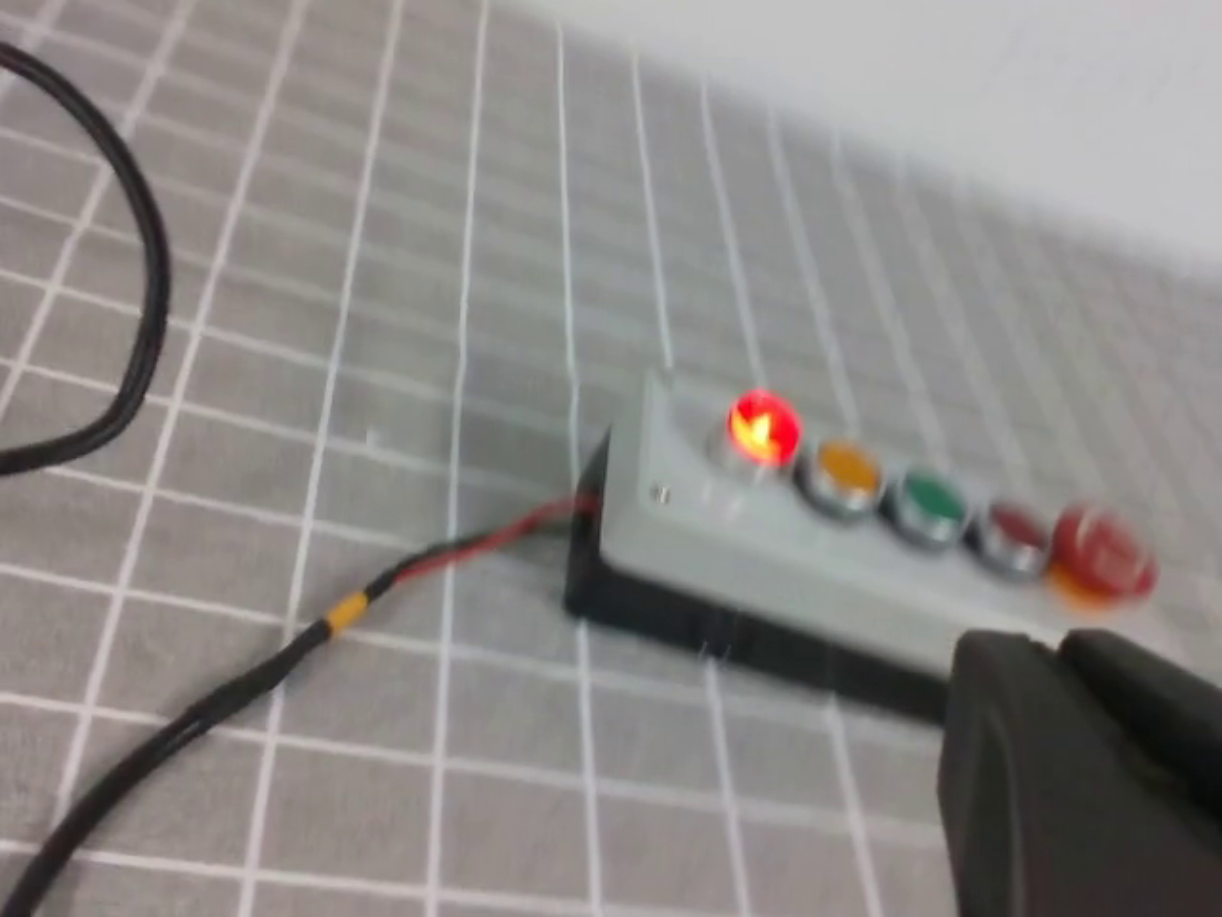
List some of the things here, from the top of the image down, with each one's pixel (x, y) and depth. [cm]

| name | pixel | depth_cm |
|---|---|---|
| black cable | [149, 337] | 32.8 |
| black cable | [231, 698] | 32.3 |

